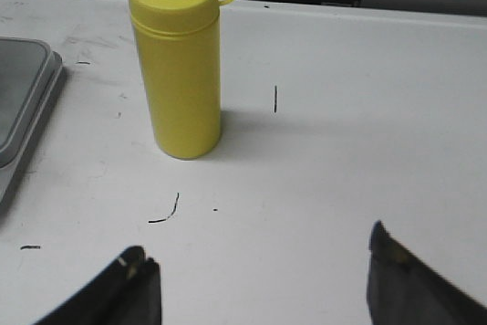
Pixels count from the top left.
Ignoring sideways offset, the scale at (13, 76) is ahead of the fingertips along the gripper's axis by 12.3in.
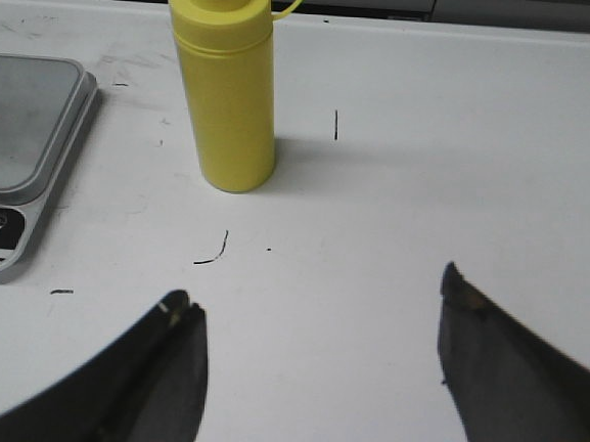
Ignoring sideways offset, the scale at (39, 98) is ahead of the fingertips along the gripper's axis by 12.3in.
